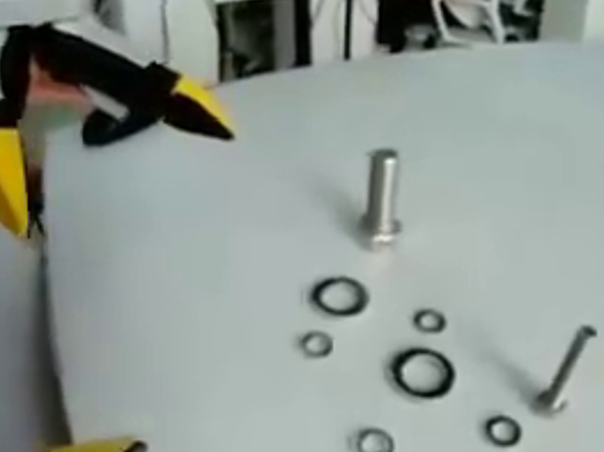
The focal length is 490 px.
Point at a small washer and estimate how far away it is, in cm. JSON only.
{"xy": [336, 297], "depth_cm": 29.1}
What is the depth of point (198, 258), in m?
0.32
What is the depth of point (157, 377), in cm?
23.6
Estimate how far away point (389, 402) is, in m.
0.23
